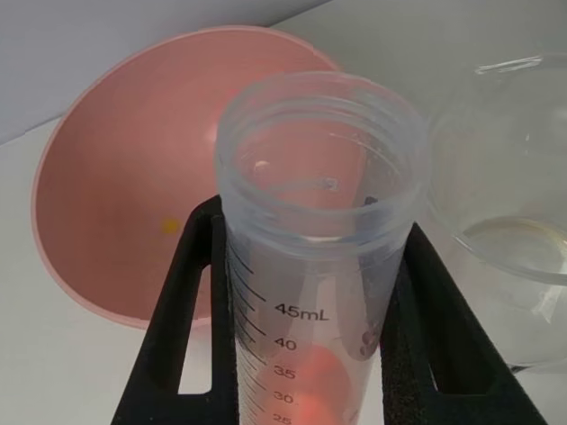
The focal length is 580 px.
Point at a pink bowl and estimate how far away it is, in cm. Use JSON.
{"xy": [125, 176], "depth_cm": 30.4}
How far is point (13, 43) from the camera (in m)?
0.331
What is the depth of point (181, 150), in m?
0.312
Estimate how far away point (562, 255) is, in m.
0.263
